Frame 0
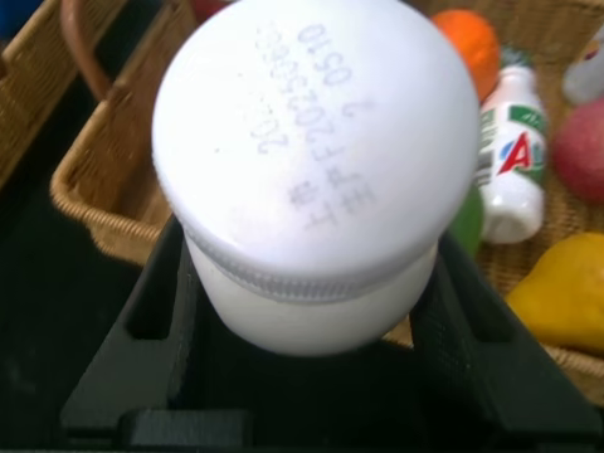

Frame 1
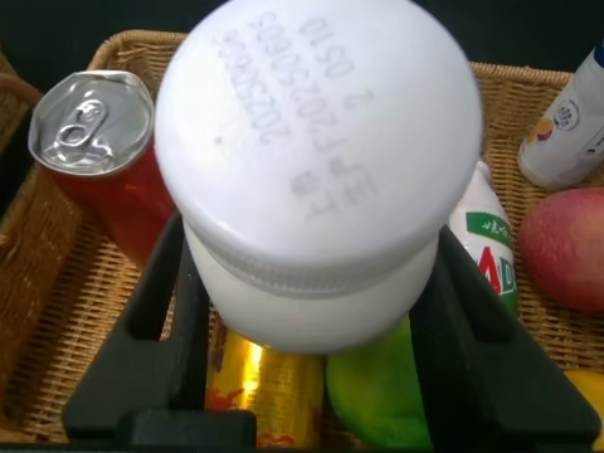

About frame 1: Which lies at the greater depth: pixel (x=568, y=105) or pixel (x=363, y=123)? Pixel (x=568, y=105).
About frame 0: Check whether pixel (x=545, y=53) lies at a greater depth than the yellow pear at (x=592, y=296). Yes.
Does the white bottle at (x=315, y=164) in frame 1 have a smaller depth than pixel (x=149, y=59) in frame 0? Yes.
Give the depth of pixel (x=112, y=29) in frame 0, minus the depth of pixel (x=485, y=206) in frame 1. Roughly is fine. 142 mm.
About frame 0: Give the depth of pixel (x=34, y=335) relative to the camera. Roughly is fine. About 272 mm.
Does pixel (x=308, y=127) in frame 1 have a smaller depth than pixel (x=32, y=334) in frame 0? Yes.
